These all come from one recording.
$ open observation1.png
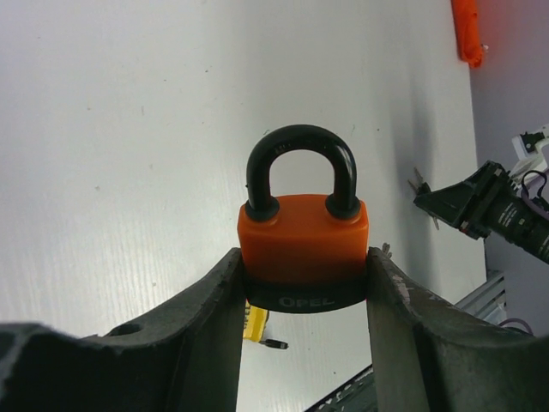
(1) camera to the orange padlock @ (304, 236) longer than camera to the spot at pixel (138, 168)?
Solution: nope
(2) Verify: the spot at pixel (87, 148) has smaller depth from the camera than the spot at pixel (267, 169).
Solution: nope
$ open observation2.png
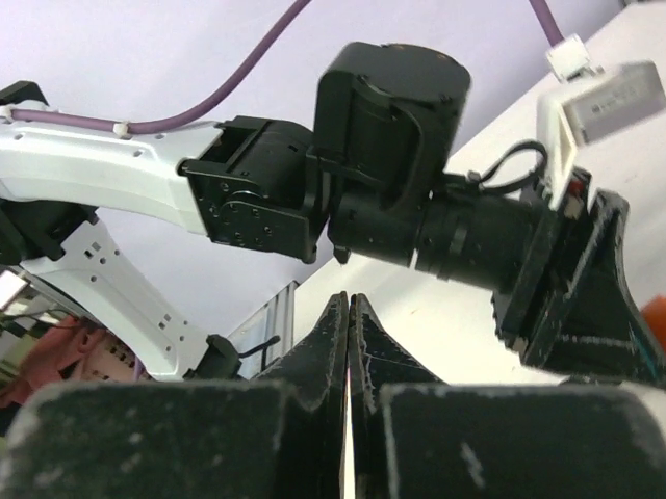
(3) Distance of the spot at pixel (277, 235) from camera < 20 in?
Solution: yep
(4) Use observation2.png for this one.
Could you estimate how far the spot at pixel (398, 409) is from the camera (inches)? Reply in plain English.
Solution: That's 1.3 in.
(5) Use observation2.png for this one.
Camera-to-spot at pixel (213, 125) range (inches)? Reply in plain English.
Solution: The depth is 11.5 in.
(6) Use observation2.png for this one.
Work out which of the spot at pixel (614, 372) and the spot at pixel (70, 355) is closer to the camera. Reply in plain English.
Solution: Going with the spot at pixel (614, 372).
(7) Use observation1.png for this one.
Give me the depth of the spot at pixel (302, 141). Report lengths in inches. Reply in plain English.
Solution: The depth is 4.2 in.
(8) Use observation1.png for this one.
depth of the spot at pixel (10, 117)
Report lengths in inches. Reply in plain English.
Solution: 10.1 in.
